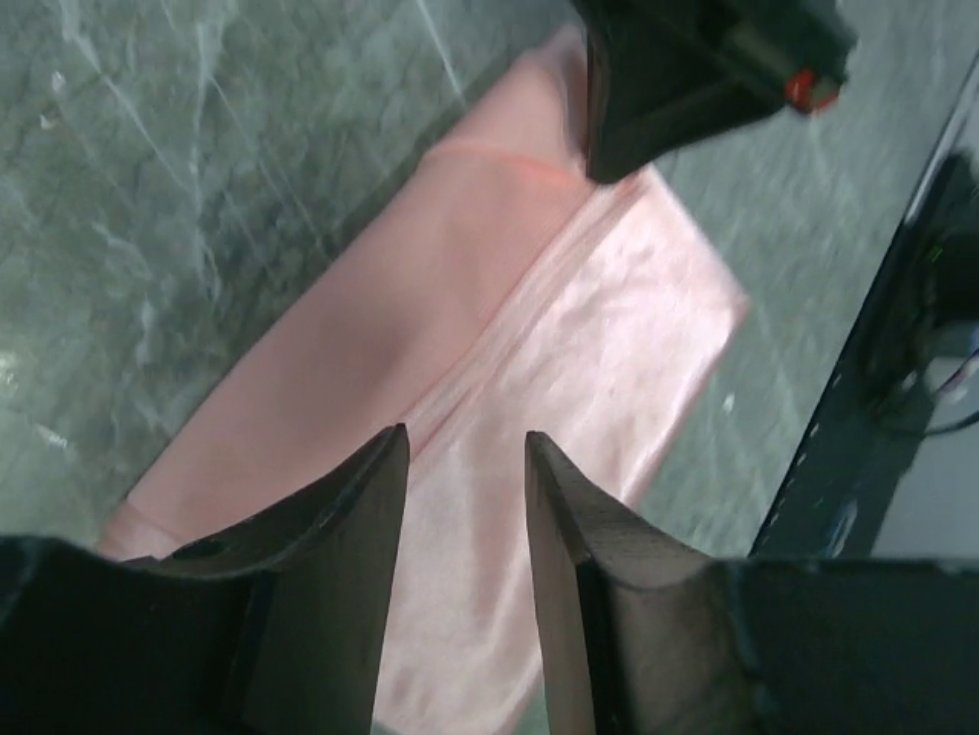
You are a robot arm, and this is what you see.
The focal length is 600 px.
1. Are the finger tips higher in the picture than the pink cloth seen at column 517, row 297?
No.
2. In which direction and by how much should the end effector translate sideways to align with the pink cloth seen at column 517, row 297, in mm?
Right: 17mm.
